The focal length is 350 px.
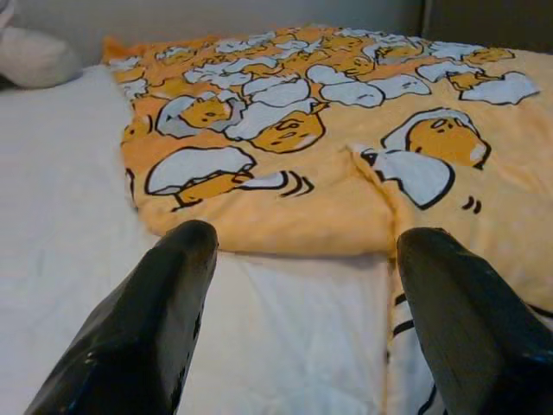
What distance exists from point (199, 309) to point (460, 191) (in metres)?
0.322

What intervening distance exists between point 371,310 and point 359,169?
0.160m

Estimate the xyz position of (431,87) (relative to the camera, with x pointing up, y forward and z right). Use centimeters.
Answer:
(21.8, 63.0, 27.4)

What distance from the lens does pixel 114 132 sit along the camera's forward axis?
25.03 inches

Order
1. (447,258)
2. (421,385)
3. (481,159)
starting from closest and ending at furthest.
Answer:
(447,258)
(421,385)
(481,159)

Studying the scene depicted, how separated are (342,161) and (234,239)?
16.8 centimetres

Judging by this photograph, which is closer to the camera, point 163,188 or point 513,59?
point 163,188

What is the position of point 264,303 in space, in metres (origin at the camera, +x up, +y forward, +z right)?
(-0.084, 0.313, -0.013)

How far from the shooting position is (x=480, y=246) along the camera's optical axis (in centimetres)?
30.3

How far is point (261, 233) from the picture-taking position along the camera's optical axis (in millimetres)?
347

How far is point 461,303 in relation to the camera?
6.9 centimetres

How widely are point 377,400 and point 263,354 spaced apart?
0.097m

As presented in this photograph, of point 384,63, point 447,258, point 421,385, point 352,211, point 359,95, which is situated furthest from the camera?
point 384,63

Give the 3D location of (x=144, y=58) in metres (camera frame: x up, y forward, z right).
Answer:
(0.449, 1.045, -0.402)

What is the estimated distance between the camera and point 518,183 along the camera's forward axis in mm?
394

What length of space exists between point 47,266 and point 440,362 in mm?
404

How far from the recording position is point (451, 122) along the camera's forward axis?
508 mm

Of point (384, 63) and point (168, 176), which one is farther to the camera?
point (384, 63)

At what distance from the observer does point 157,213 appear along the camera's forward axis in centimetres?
40.5

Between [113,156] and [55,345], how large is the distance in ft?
1.105

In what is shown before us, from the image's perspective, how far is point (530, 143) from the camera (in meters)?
0.461

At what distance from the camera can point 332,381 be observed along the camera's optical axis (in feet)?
0.920

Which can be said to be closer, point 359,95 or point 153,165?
point 153,165
